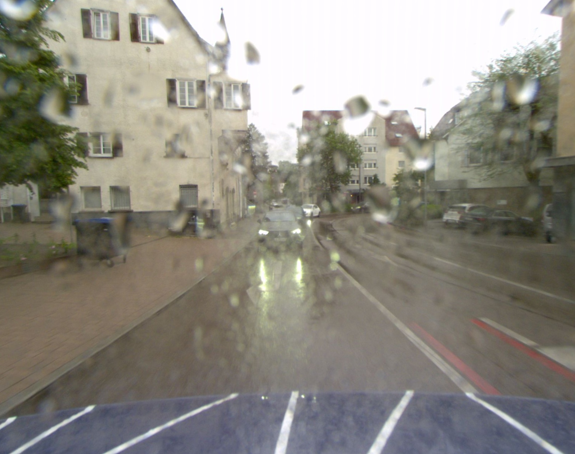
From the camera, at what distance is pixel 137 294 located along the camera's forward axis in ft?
23.1

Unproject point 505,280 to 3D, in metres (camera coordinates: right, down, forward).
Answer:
(14.92, 3.61, 22.82)

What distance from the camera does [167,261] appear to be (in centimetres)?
1119

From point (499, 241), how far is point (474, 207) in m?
5.96

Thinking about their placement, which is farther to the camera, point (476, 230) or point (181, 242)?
point (476, 230)

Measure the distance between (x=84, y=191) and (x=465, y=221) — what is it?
2021 centimetres

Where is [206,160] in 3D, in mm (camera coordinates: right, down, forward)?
(-4405, -3655, 18604)

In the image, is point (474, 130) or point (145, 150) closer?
point (145, 150)

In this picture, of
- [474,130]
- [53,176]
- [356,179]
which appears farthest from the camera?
[356,179]

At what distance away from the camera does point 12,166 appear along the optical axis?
7871mm

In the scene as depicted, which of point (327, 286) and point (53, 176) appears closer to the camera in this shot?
point (327, 286)

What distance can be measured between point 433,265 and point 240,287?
5666 mm

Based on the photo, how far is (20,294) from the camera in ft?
22.7

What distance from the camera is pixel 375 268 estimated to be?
9513 millimetres

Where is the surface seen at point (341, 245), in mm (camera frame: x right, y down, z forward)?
(2446, 809, 14988)

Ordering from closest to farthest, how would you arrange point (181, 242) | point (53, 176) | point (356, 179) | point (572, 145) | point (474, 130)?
point (53, 176)
point (572, 145)
point (181, 242)
point (474, 130)
point (356, 179)

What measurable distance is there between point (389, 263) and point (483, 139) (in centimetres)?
1610

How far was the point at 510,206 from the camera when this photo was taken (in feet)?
74.1

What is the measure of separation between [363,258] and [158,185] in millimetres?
12033

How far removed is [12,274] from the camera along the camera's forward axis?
7.73 meters

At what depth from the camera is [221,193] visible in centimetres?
1946

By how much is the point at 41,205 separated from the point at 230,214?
34.9ft

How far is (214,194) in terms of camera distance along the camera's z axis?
18.8 m
